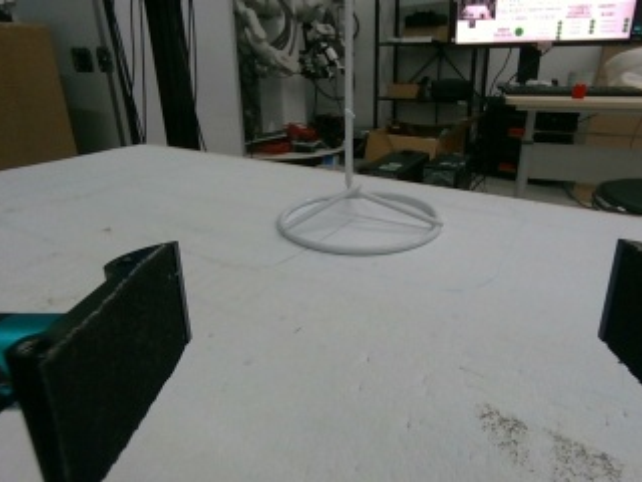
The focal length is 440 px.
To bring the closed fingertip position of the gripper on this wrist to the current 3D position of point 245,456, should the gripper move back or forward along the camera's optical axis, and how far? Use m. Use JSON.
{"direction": "forward", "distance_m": 0.045}

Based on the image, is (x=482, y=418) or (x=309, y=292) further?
(x=309, y=292)

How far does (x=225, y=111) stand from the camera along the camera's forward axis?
108.10 inches

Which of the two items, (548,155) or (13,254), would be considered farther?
(548,155)

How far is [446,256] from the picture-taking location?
29.8 centimetres

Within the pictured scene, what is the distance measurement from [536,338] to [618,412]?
51 millimetres

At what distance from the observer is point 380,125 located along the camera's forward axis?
346.6cm

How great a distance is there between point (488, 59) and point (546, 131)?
0.876m

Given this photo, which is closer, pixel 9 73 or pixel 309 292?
pixel 309 292

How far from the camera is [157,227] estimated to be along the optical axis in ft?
1.214

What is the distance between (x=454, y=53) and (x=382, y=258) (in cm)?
316.9

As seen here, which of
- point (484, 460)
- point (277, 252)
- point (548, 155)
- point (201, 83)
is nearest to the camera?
point (484, 460)

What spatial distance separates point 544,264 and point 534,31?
1.562 m

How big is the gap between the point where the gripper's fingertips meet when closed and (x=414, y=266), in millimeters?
182

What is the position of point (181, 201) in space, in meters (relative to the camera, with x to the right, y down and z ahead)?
(-0.135, -0.038, 0.434)

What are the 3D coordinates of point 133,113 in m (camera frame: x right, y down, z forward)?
(-0.617, -0.421, 1.475)

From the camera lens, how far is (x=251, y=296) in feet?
0.851

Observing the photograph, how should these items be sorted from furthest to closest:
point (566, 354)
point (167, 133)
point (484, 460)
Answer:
1. point (167, 133)
2. point (566, 354)
3. point (484, 460)

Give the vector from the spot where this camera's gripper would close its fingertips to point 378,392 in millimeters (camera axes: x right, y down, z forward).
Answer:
(9, 55, 70)

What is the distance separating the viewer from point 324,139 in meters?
3.294

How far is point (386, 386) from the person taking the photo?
0.185 metres

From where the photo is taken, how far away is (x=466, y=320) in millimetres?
226

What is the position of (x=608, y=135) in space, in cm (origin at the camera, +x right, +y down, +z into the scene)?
(137.4, -50.2, 198.7)

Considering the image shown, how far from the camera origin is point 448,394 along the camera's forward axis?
0.178 meters

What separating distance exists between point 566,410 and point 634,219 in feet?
0.852

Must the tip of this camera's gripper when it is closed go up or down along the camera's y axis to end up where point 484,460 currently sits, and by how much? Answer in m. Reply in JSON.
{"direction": "down", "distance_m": 0.068}

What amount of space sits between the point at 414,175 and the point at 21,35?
1.646 meters
